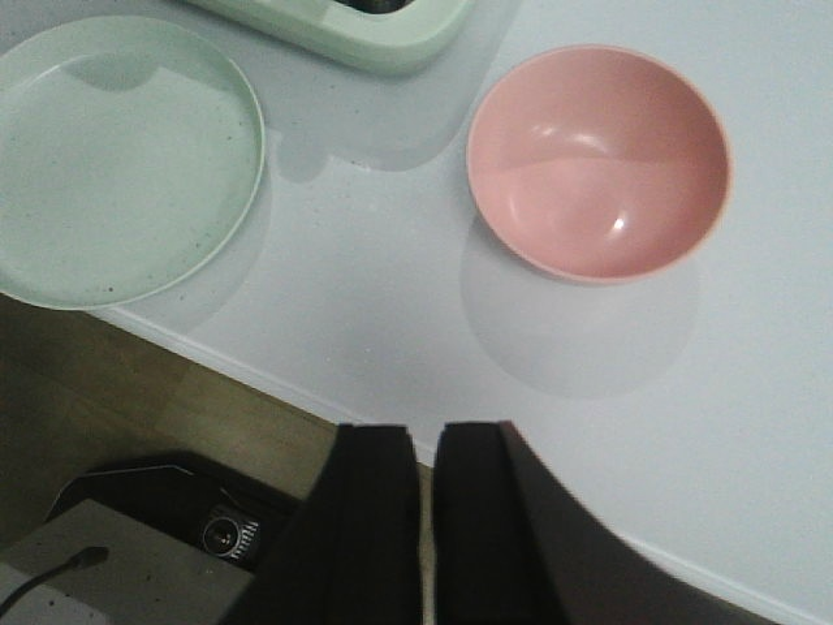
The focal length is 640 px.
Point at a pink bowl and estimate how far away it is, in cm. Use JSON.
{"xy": [600, 155], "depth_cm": 37.6}
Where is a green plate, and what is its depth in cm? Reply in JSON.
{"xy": [132, 126], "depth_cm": 39.1}
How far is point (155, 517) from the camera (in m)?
0.905
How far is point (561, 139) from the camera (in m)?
0.373
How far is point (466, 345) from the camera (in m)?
0.361
